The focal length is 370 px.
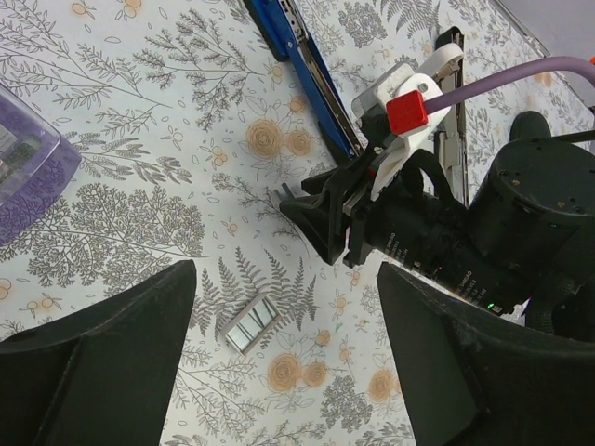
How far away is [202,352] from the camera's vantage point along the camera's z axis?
0.329 meters

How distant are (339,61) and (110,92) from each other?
0.246 meters

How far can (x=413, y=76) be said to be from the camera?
217 millimetres

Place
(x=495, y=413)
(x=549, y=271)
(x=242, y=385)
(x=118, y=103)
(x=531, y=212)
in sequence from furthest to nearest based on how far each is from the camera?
(x=242, y=385) > (x=118, y=103) > (x=549, y=271) > (x=531, y=212) > (x=495, y=413)

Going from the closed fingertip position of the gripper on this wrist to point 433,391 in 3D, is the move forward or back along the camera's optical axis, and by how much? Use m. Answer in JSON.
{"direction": "back", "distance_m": 0.057}

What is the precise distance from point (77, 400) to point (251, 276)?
287 millimetres

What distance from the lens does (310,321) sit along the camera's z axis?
1.284ft

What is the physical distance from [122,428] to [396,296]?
0.089m

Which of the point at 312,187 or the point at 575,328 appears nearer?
the point at 575,328

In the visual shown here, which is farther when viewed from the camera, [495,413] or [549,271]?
[549,271]

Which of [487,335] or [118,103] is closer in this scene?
[487,335]

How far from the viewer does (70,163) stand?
248 millimetres

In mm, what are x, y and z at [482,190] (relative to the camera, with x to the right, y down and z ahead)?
(108, -20, 205)

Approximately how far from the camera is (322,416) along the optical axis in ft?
1.317

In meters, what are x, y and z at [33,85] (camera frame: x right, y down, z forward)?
(-0.186, -0.102, 0.261)

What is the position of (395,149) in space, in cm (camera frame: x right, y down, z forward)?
(6.2, -4.6, 21.6)

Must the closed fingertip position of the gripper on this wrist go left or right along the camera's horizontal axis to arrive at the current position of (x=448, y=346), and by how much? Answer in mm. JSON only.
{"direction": "right", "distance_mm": 38}

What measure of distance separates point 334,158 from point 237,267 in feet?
0.530

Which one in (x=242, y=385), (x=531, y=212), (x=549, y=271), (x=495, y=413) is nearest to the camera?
(x=495, y=413)

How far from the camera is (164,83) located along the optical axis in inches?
12.16

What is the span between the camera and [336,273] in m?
0.409

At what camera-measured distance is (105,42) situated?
28.5cm

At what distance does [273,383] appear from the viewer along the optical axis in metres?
0.368

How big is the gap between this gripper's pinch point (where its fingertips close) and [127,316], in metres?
0.072

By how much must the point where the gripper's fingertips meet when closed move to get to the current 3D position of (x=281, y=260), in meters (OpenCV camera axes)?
(-0.008, 0.017, 0.222)

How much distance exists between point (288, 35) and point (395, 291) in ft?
0.984

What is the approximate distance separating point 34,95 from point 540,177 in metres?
0.329
